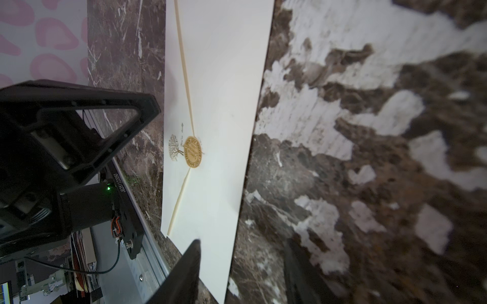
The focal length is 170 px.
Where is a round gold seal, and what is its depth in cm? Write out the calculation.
Pixel: (191, 145)
Edge pixels: (191, 136), (193, 167)
Span in the image = √((193 − 191)² + (167 − 136)²) = 31 px
True span ≈ 2.6 cm
Distance from the camera = focal length × true span ÷ span in the image = 170 × 2.6 ÷ 31 = 14.3 cm
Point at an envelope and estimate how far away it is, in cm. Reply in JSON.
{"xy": [217, 32], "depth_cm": 11.6}
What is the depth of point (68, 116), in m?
0.123
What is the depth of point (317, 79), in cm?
7.9
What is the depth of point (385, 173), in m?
0.066
